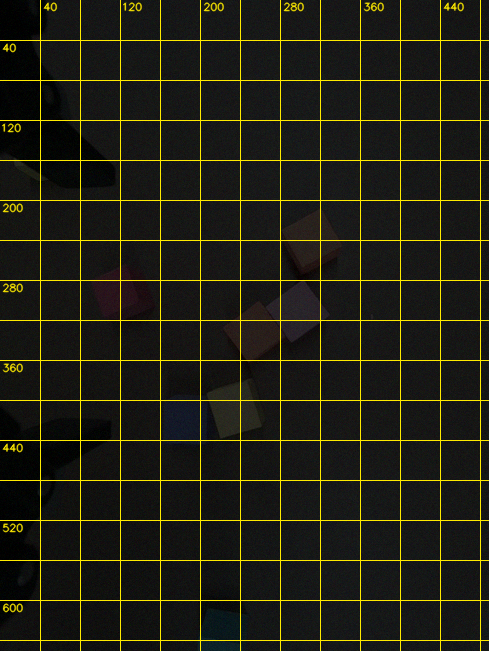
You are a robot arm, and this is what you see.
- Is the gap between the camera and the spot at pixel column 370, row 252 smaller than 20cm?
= No
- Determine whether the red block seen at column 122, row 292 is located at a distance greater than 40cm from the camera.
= Yes
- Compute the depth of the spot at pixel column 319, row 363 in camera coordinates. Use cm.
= 57.9
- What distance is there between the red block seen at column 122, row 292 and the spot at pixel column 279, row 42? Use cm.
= 45.4
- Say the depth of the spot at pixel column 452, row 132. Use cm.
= 56.2
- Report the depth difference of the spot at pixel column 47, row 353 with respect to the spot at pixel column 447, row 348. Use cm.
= 8.8
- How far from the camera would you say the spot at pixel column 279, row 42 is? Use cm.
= 60.3
